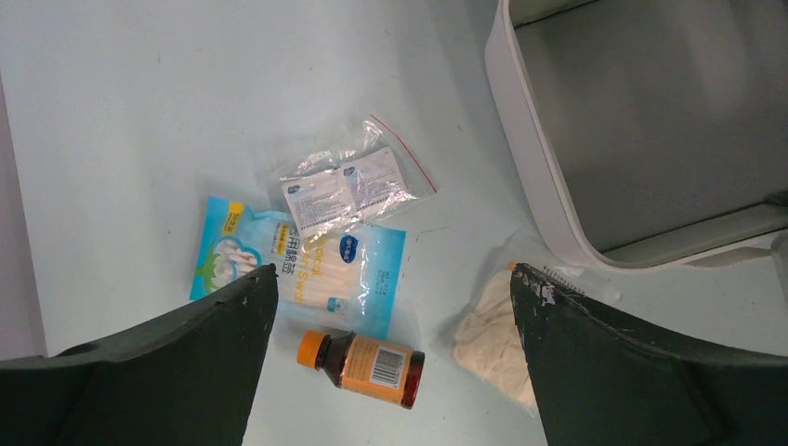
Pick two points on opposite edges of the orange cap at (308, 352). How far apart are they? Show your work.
Physical span ≈ 2.7 cm
Endpoints: (305, 365), (315, 331)
Span in the image = sqrt((315 - 305)^2 + (365 - 331)^2) = 35 px
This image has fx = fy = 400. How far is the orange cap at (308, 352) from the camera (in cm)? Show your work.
Depth = focal length * physical span / span in the image = 400 * 2.7 / 35 = 30.9 cm
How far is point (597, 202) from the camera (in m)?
0.330
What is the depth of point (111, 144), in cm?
38.0
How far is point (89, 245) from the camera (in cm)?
37.7
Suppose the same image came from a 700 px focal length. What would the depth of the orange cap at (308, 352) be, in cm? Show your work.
Depth = focal length * physical span / span in the image = 700 * 2.7 / 35 = 54.0 cm
